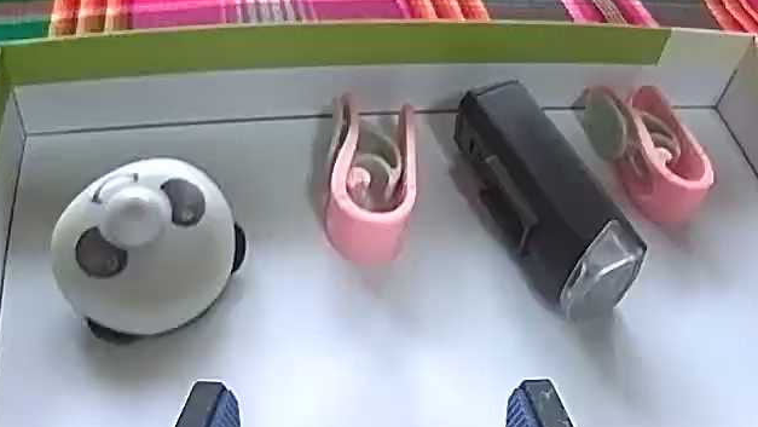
Estimate the distance between the camera and the white tray.
Answer:
The white tray has a depth from the camera of 17.1 centimeters.
the panda toy how wide
Answer:
The panda toy has a width of 4.5 centimeters.
Between the white tray at <368, 380> and the pink clip at <374, 167>, how far is it?
Answer:
In the real scene, the pink clip at <374, 167> and the white tray at <368, 380> are separated by 5.6 centimeters, point to point.
